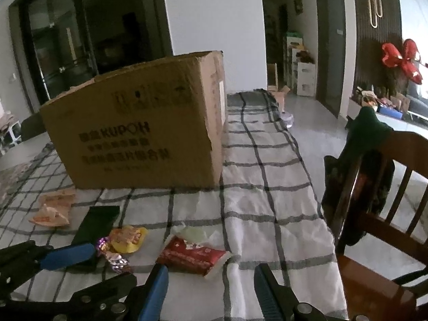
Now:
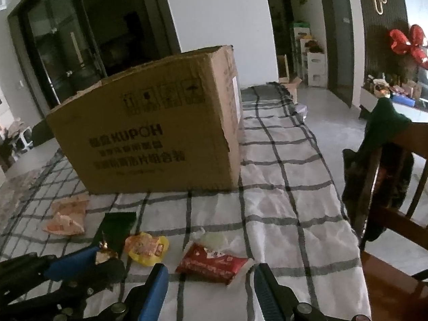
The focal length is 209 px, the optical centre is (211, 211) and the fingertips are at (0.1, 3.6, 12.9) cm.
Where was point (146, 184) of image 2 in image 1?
[131, 180]
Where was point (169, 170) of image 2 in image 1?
[154, 167]
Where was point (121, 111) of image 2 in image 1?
[111, 107]
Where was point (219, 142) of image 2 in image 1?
[203, 142]
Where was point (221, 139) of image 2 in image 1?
[205, 139]
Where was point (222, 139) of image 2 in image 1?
[206, 139]
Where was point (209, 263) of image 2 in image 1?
[187, 254]
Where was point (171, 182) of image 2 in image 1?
[155, 179]
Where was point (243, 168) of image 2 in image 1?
[225, 169]
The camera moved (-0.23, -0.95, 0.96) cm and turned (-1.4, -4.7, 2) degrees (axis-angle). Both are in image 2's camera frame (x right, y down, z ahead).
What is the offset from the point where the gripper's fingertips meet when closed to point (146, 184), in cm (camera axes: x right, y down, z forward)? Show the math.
In image 1: (131, 180)
Lens distortion: small
Without the rotation = (131, 180) rotated by (1.4, 4.7, -2) degrees = (149, 178)
Disparity in y = 178 - 184 = -6 px, too small to triangulate
Estimated depth: about 25.3 cm
Right of the camera: about -8.1 cm
Down from the camera: about -3.4 cm
From the fingertips = (right, down, depth) - fingertips = (-8.1, -3.4, 25.3) - (0.1, 3.6, 12.9) = (-8.2, -7.0, 12.4) cm
Is that point where the fingertips would close? no
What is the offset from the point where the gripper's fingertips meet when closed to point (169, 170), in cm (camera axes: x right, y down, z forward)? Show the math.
In image 1: (154, 167)
Lens distortion: small
Without the rotation = (154, 167) rotated by (1.4, 4.7, -2) degrees = (170, 164)
Disparity in y = 164 - 170 = -6 px, too small to triangulate
Estimated depth: about 22.7 cm
Right of the camera: about -4.6 cm
Down from the camera: about -4.6 cm
From the fingertips = (right, down, depth) - fingertips = (-4.6, -4.6, 22.7) - (0.1, 3.6, 12.9) = (-4.7, -8.2, 9.8) cm
Is that point where the fingertips would close? no
